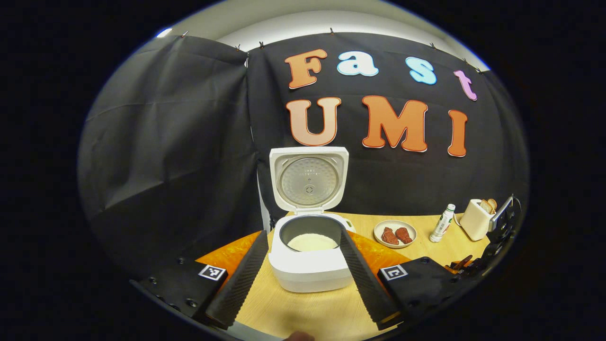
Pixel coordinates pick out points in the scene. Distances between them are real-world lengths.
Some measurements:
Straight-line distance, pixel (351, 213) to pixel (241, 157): 0.783 metres.
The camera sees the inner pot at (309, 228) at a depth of 0.530 metres.
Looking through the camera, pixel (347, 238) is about 0.125 metres away.
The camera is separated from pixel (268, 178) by 1.078 metres.
